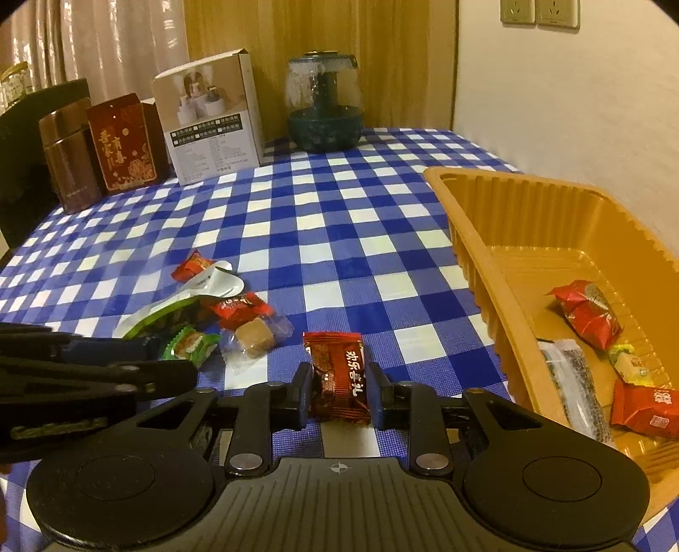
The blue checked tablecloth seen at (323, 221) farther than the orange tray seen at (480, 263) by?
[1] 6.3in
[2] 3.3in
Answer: 1
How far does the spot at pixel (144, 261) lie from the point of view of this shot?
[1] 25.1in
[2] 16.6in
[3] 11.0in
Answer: 3
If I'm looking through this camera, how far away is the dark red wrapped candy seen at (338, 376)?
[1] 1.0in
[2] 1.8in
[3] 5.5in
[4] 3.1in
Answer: 3
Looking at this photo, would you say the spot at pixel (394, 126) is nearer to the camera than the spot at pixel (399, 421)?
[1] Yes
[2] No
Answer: 2
